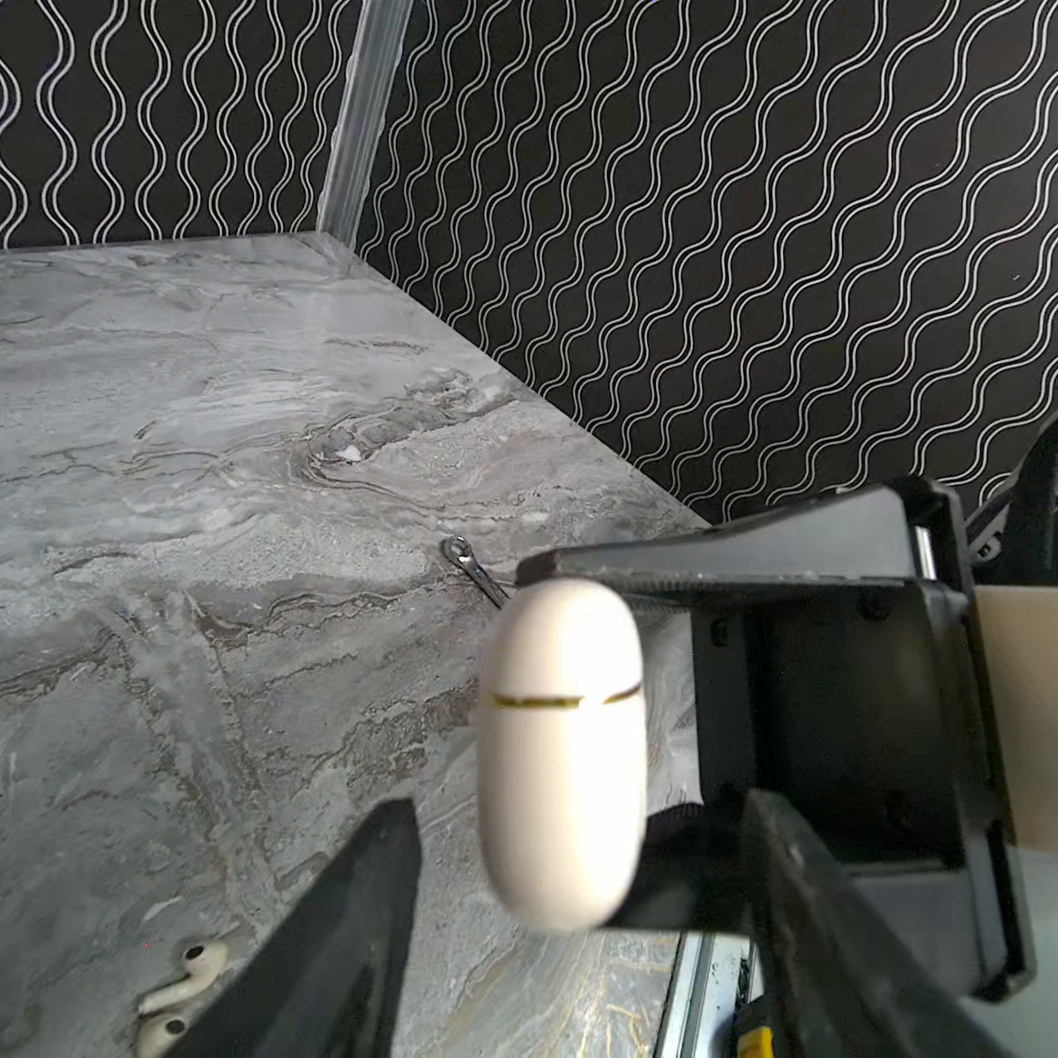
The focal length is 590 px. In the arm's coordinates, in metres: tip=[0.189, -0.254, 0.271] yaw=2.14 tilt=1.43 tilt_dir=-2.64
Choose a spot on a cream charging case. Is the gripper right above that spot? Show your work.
Cream charging case: pixel (558, 751)
Going straight down, the gripper lands at: (581, 836)
Gap right in the picture ≈ -0.011 m
Gap up in the picture ≈ 0.002 m
Picture right, in the arm's axes = (cos(yaw), sin(yaw)) = (cos(2.14), sin(2.14)) = (-0.539, 0.842)
Picture up, in the arm's axes = (-sin(yaw), cos(yaw)) = (-0.842, -0.539)
Move = gap right · picture right + gap up · picture up = -0.011 · (-0.539, 0.842) + 0.002 · (-0.842, -0.539) = (0.004, -0.010) m
Goal = tip + move = (0.189, -0.254) + (0.004, -0.010) = (0.193, -0.264) m
Distance to move = √(0.004² + (-0.010)²) = 0.011 m
Lined up (within 0.02 m)? 0.011 < 0.02, so yes
